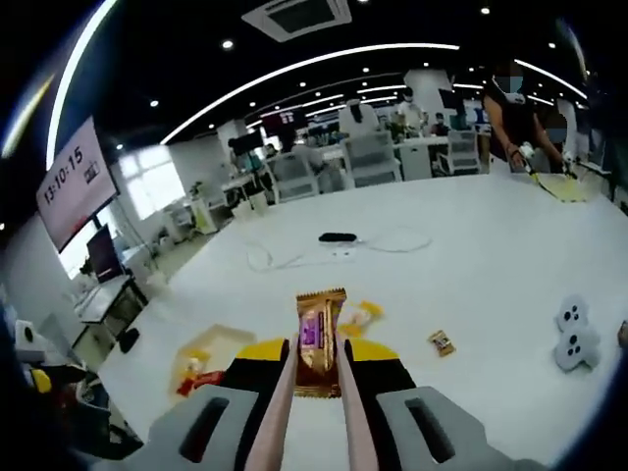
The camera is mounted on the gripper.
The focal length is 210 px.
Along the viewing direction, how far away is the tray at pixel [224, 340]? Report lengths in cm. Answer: The camera is 35.6 cm from the tray at pixel [224, 340].
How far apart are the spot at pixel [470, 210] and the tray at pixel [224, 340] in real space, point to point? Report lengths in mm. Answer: roughly 774 mm
